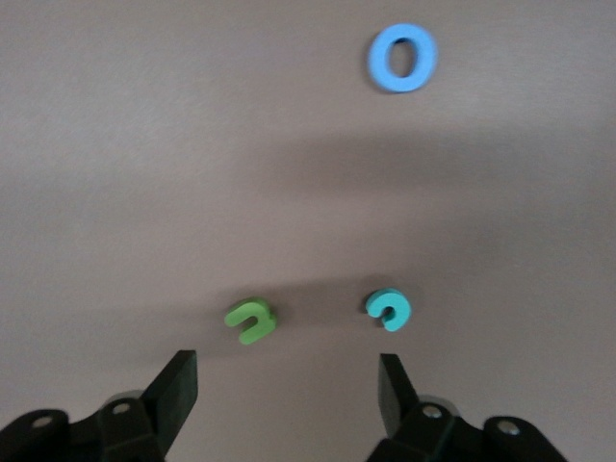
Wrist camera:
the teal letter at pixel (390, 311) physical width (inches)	1.1
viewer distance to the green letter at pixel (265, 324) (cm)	21.9
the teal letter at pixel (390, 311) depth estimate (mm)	232
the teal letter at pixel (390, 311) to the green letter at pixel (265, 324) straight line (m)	0.078
